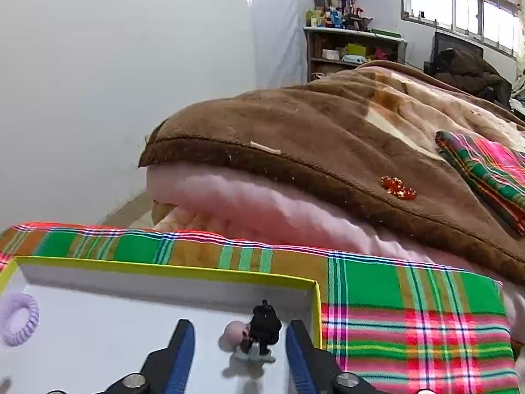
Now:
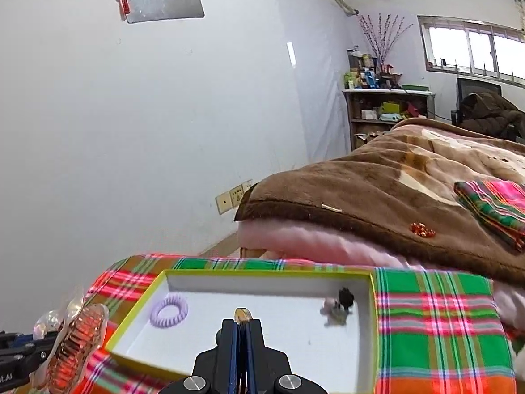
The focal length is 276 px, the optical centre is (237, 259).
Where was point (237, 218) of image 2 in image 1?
[141, 164]
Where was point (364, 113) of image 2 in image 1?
[325, 53]
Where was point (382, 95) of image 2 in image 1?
[347, 36]
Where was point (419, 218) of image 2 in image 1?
[394, 171]
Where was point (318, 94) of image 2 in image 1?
[274, 28]
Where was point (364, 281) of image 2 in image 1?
[303, 294]
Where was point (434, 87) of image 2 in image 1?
[408, 37]
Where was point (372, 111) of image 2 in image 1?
[334, 51]
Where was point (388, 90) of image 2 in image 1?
[355, 31]
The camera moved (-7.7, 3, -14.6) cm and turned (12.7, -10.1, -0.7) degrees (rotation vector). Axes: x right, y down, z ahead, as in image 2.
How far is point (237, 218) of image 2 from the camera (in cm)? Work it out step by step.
Match in image 1: (141, 164)
Lens distortion: too large to triangulate
Estimated depth ≈ 59.8 cm
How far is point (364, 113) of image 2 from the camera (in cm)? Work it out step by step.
Match in image 1: (325, 53)
Lens distortion: too large to triangulate
Estimated depth ≈ 186.7 cm
